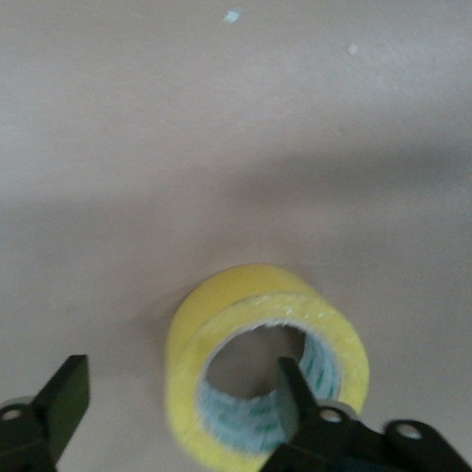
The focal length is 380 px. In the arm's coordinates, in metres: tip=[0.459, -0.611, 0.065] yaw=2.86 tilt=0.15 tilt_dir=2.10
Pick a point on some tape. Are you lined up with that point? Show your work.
Tape: at (229, 433)
Going straight down, the gripper lands at: (179, 356)
Error right in the image: about 0.026 m
Error up in the image: about -0.052 m
Image right, in the arm's axes = (cos(yaw), sin(yaw)) = (cos(2.86), sin(2.86)) = (-0.961, 0.278)
Image up, in the arm's axes = (-sin(yaw), cos(yaw)) = (-0.278, -0.961)
Move = error right * image right + error up * image up = 0.026 * (-0.961, 0.278) + (-0.052) * (-0.278, -0.961) = (-0.011, 0.057) m
Target = tip + move = (0.459, -0.611) + (-0.011, 0.057) = (0.448, -0.554) m
Length of the move = sqrt((-0.011)^2 + 0.057^2) = 0.058 m
Lined up (within 0.02 m)? 0.058 >= 0.02, so no
